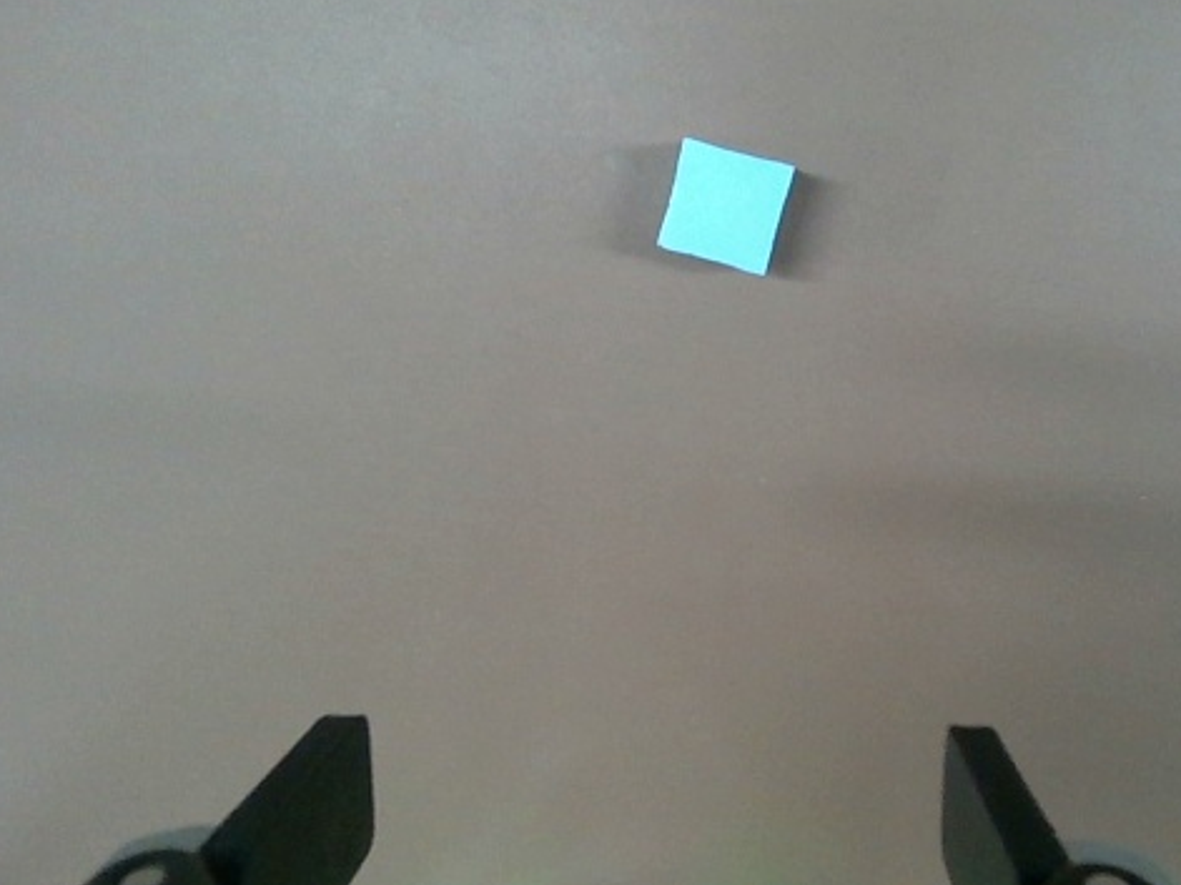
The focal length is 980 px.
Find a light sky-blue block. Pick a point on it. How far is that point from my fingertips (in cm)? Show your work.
Where the fingertips would meet: pixel (658, 779), depth: about 16.4 cm
Light sky-blue block: pixel (725, 206), depth: about 50.9 cm
Ahead = object depth - fingertip depth = 50.9 - 16.4 = 34.5 cm
Right of the fingertips: about 1.3 cm
Down from the fingertips: about -17.0 cm
Distance = sqrt(ahead^2 + right^2 + down^2) = sqrt(34.5^2 + 1.3^2 + (-17.0)^2) = 38.5 cm
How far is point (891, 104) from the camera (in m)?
0.552
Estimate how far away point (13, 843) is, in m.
0.687
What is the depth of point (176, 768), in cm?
66.9
